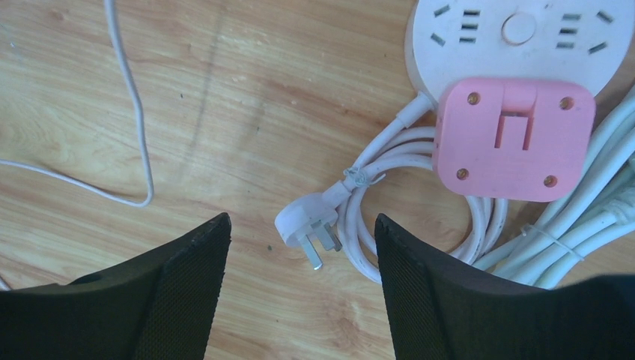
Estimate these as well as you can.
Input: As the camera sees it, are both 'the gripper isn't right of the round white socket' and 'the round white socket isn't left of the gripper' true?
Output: Yes.
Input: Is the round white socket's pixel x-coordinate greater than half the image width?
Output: Yes.
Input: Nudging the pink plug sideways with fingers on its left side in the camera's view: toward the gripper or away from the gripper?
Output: Away from the gripper.
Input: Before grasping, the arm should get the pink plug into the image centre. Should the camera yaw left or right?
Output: Right.
